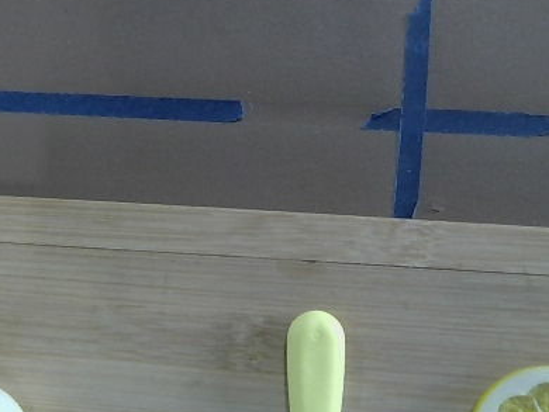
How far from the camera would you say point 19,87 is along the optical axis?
0.294 metres

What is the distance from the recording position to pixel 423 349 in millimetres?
257

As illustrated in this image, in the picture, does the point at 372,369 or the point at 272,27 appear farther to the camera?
the point at 272,27

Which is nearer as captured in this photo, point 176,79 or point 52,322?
point 52,322

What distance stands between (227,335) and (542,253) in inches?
4.97

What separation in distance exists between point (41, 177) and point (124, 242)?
0.056 metres

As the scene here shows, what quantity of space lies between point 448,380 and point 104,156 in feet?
0.564

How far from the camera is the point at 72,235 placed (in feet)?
0.888

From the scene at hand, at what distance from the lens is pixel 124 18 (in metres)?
0.292

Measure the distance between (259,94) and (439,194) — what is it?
87 mm

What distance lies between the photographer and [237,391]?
261mm

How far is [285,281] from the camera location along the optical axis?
263 mm

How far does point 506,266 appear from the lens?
0.845 ft

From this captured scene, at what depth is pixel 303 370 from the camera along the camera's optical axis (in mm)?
251

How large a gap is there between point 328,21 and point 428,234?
10.1cm

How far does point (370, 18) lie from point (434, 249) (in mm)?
102

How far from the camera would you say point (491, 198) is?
0.275 metres

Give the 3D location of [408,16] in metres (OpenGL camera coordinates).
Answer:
(0.057, 0.081, -0.282)

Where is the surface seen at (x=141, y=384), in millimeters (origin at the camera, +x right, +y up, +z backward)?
(-55, -74, -264)

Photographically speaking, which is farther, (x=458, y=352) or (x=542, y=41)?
(x=542, y=41)

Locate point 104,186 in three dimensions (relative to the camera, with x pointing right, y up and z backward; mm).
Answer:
(-76, 9, -288)
